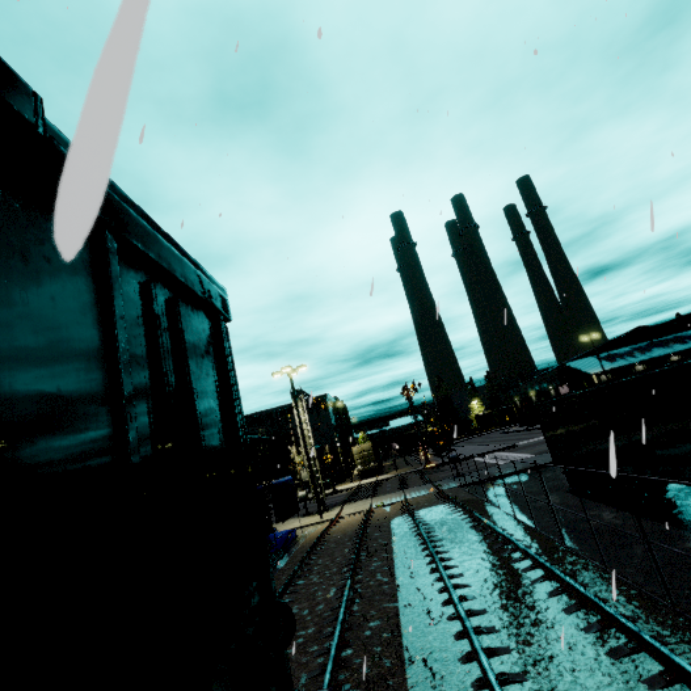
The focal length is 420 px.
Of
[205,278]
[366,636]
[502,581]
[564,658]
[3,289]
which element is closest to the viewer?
[3,289]

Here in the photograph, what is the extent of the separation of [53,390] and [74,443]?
0.64 ft

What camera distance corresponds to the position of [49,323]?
1467 mm

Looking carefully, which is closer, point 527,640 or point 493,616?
point 527,640

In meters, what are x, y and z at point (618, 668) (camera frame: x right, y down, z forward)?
(3.50, 4.14, 5.45)

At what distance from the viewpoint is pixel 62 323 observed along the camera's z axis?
153 centimetres

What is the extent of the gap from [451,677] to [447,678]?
61 millimetres

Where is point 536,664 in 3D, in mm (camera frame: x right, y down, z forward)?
(2703, 4499, 5993)

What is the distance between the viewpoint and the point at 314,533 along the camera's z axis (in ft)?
74.9

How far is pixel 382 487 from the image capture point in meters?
39.1

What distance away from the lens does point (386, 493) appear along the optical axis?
110 ft

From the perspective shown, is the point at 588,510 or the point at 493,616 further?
the point at 588,510

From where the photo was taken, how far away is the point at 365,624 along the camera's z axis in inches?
347

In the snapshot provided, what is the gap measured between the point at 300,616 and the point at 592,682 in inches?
271

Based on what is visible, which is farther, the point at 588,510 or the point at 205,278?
the point at 588,510

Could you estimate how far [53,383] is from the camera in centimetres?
141

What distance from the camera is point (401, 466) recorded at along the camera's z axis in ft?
196

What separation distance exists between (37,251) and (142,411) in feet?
2.54

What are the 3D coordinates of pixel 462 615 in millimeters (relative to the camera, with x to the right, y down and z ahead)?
(2076, 4806, 7539)

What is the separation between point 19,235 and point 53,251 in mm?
153

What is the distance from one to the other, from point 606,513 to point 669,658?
32.9ft

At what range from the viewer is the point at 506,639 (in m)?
6.83

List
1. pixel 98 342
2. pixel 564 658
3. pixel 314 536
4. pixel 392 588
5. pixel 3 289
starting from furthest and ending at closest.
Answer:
pixel 314 536 > pixel 392 588 > pixel 564 658 > pixel 98 342 > pixel 3 289
